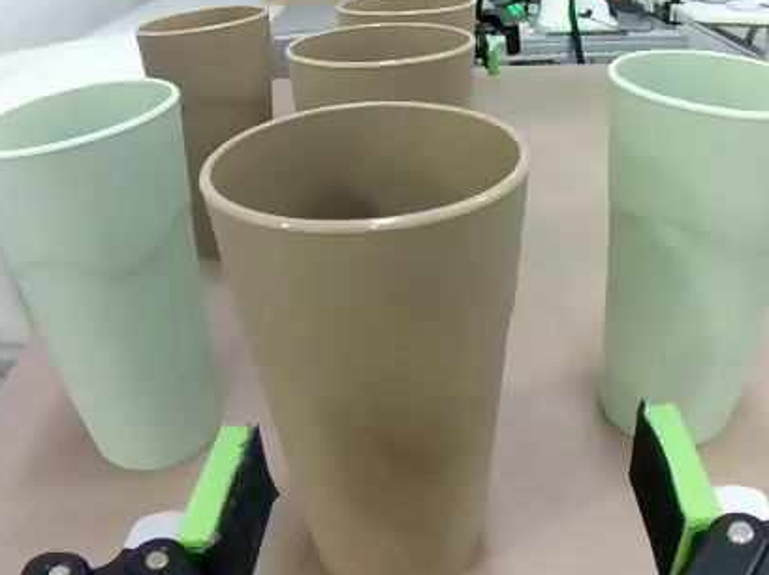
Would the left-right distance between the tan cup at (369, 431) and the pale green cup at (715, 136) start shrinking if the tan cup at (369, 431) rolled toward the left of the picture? No.
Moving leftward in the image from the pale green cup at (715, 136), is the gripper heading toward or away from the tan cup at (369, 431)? Toward.
